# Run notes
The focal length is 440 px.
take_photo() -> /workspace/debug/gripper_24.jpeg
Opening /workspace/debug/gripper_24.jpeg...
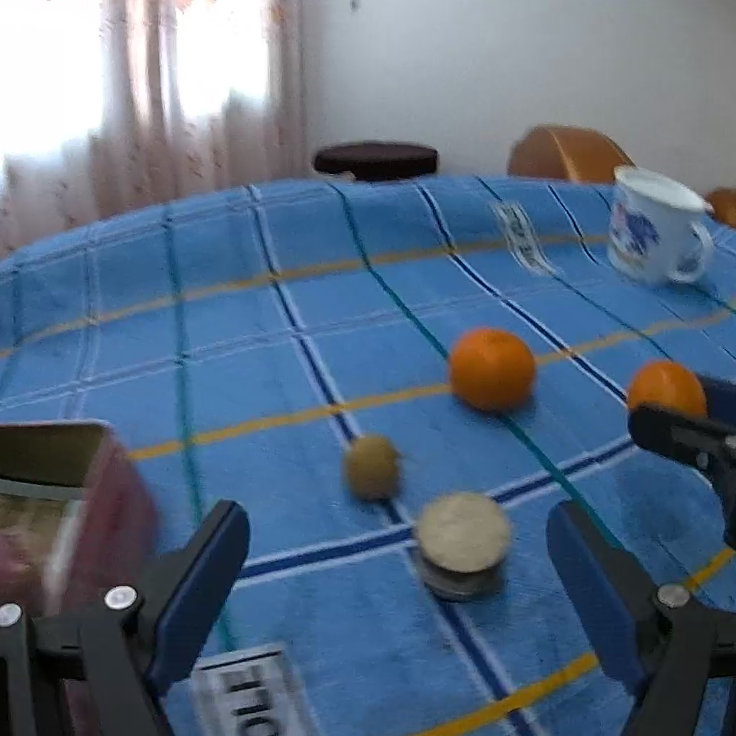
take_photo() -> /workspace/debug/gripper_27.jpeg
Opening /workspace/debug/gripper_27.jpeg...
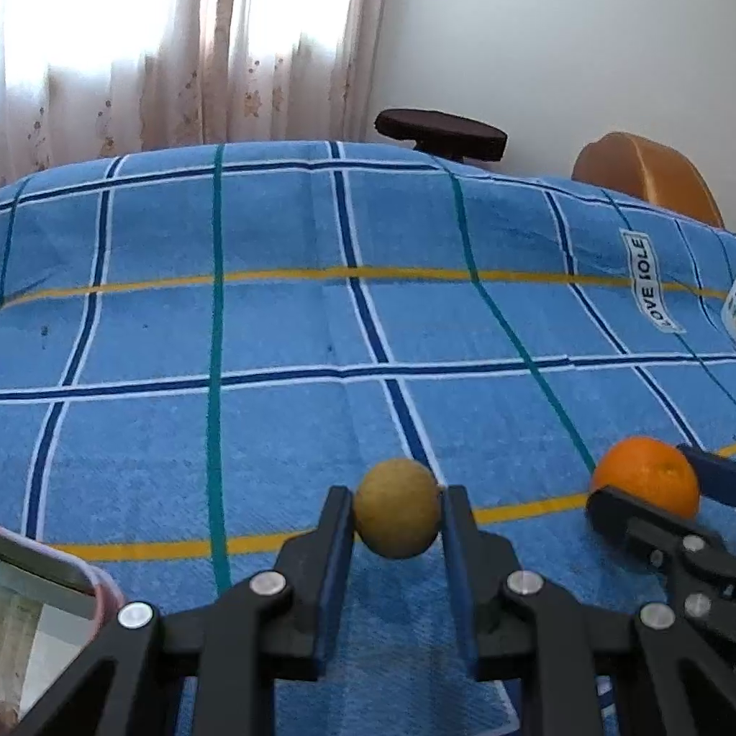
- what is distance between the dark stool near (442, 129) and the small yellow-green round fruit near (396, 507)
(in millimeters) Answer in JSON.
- {"result_mm": 1909}
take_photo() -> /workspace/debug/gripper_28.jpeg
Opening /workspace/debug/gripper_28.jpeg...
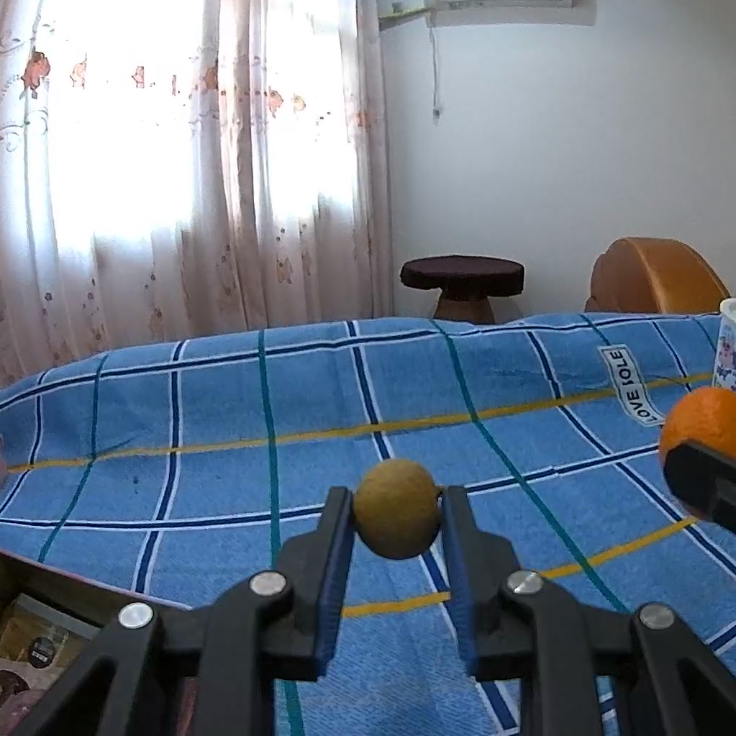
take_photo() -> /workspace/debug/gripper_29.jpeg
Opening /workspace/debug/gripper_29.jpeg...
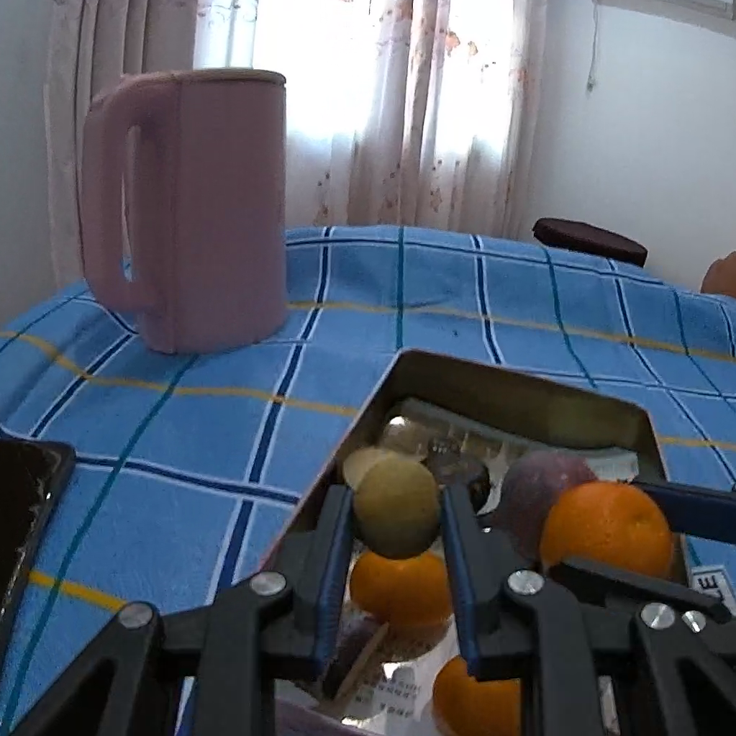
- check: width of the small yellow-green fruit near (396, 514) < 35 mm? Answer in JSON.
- {"result": true}
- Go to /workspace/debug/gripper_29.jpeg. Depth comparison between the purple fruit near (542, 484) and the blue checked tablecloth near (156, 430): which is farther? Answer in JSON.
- {"result": "blue checked tablecloth"}
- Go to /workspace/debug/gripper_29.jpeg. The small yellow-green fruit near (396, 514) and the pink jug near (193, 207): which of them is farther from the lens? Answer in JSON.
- {"result": "pink jug"}
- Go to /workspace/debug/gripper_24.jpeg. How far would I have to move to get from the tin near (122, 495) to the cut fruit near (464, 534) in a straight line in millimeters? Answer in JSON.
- {"result_mm": 128}
